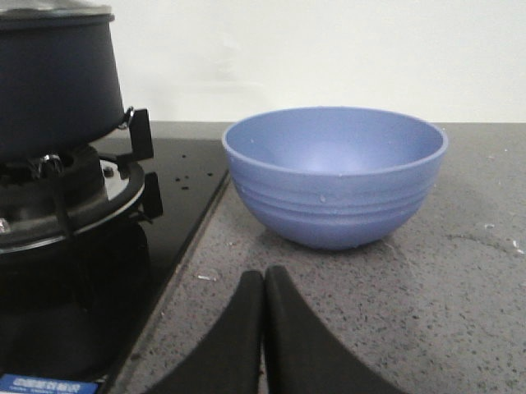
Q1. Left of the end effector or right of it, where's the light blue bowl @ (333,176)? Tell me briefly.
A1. My answer: right.

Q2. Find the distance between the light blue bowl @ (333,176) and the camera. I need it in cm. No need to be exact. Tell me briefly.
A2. It's about 21cm away.

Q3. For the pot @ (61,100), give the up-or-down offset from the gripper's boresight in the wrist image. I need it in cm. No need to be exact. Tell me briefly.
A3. The pot @ (61,100) is 3cm up.

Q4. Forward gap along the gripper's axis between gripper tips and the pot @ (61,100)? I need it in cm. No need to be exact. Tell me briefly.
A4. Approx. 17cm.

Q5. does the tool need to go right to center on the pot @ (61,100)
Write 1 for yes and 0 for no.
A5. 0

